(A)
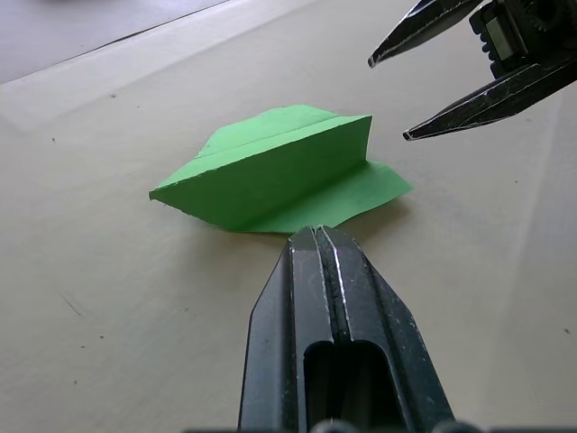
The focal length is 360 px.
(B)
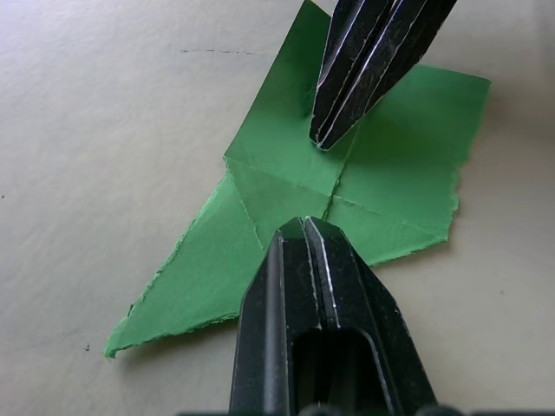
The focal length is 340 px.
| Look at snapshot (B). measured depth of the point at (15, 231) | 10 centimeters |
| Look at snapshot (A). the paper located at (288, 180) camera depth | 19 centimeters |
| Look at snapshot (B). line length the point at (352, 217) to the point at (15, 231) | 11 centimeters |
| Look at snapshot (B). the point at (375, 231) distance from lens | 11 centimeters |
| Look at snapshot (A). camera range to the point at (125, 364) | 14 centimeters |
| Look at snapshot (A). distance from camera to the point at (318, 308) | 6 centimeters |
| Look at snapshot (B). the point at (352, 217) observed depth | 11 centimeters |
